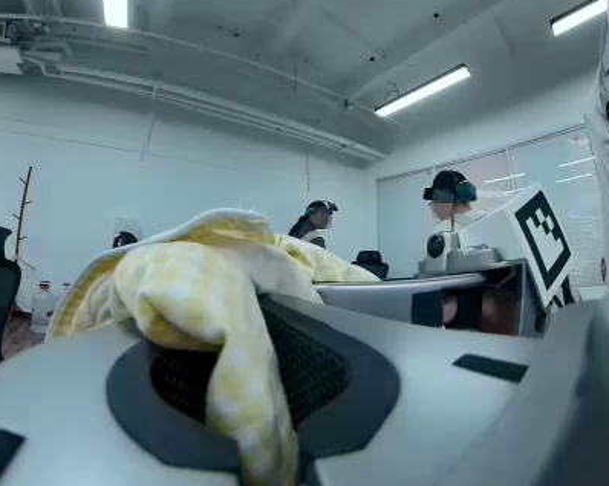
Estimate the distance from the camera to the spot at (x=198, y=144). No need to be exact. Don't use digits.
Two hundred forty-four centimetres.
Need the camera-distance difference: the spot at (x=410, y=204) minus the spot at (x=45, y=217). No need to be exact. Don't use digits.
Two hundred sixteen centimetres.
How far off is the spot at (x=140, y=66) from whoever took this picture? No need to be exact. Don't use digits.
One hundred seventy-four centimetres.
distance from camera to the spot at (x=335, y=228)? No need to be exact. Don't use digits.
Three hundred eighty-four centimetres.
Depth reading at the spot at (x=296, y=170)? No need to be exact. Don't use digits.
Three hundred thirty-six centimetres.
